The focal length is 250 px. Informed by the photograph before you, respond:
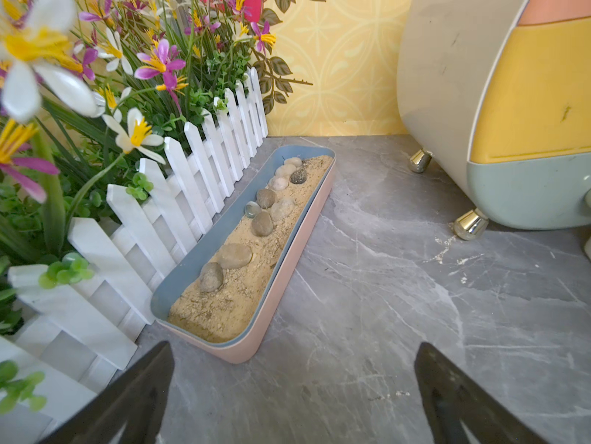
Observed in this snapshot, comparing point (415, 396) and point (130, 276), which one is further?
point (130, 276)

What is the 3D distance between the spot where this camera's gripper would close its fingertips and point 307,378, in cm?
11.1

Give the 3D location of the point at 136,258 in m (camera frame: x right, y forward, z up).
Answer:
(-0.140, 0.216, -0.030)

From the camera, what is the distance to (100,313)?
0.182 metres

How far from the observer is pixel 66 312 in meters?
0.160

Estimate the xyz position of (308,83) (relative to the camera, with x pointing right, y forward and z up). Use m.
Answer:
(0.023, 0.446, 0.238)

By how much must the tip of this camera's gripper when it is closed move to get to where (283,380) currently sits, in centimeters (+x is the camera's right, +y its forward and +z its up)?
(-0.7, 9.3, -6.3)

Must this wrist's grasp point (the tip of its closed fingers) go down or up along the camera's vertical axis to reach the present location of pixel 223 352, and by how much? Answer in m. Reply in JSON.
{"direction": "down", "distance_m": 0.036}

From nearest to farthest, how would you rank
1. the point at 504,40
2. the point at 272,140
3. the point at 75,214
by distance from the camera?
the point at 504,40
the point at 75,214
the point at 272,140

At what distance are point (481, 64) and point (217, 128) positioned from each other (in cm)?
28.1

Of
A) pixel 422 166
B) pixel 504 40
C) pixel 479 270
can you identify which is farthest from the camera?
pixel 422 166

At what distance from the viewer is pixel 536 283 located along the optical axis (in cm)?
22.1

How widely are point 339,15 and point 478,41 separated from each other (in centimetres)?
28.7

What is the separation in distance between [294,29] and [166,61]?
298 millimetres

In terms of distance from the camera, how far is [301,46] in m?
0.413

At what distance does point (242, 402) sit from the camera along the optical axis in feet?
0.599

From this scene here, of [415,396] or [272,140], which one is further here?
[272,140]

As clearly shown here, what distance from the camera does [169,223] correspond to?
24.8 cm

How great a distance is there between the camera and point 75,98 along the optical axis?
7.4 cm

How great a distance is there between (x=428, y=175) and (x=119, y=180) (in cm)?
36.9

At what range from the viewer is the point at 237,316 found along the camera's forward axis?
0.192 meters

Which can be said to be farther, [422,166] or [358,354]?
[422,166]

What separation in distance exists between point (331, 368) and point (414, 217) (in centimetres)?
18.6

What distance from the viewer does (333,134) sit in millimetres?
494

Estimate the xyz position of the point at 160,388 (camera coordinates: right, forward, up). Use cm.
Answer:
(-4.9, 9.0, -5.6)

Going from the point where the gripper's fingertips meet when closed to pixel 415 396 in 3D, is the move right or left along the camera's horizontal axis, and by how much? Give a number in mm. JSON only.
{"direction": "right", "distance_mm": 84}

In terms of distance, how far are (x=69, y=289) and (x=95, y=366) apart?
0.067 metres
